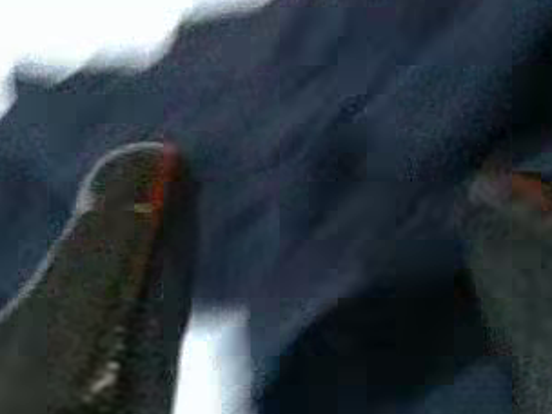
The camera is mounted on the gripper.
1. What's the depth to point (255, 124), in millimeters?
197 millimeters
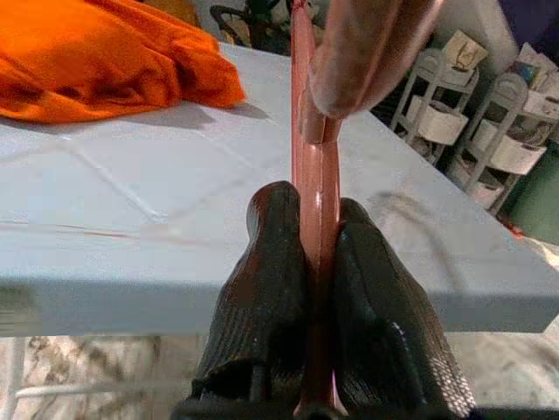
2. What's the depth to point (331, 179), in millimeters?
79 millimeters
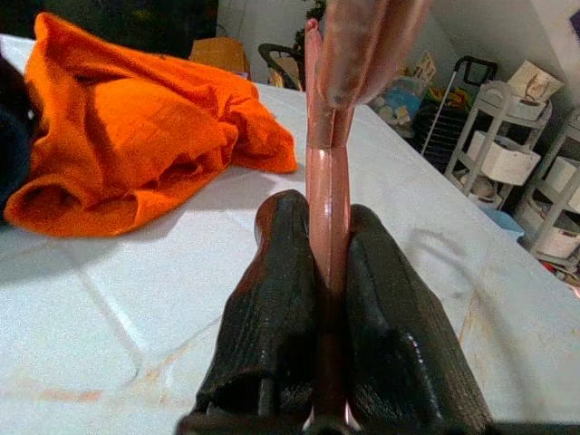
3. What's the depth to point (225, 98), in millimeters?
342 millimeters
